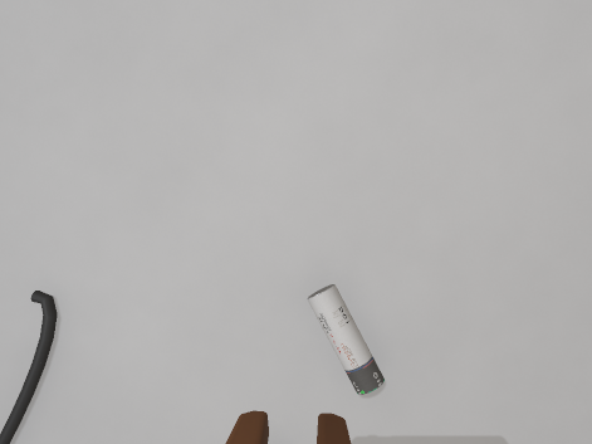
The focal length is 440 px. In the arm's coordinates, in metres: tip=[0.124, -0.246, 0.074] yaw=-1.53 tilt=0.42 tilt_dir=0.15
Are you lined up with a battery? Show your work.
Battery: at (346, 340)
Where the gripper would land: (324, 326)
Offset right in the picture ≈ 0.011 m
Offset up in the picture ≈ -0.002 m
Picture right, in the arm's axes = (cos(yaw), sin(yaw)) = (cos(-1.53), sin(-1.53)) = (0.041, -0.999)
Picture up, in the arm's axes = (-sin(yaw), cos(yaw)) = (0.999, 0.041)
Move = offset right × picture right + offset up × picture up = 0.011 × (0.041, -0.999) + (-0.002) × (0.999, 0.041) = (-0.002, -0.011) m
Goal = tip + move = (0.124, -0.246) + (-0.002, -0.011) = (0.122, -0.257) m
Length of the move = √((-0.002)² + (-0.011)²) = 0.011 m
Lined up (within 0.02 m)? 0.011 < 0.02, so yes
